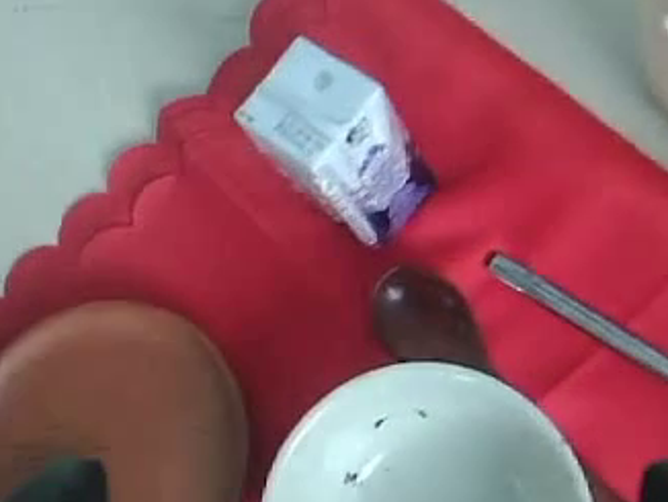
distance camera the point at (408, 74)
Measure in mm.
approximately 484 mm
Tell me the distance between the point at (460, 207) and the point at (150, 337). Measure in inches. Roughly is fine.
approximately 6 in
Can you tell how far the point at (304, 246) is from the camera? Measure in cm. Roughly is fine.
approximately 48 cm
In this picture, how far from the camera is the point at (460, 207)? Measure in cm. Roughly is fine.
approximately 46 cm
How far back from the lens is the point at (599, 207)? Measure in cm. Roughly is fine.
approximately 44 cm
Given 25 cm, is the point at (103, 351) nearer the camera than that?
no
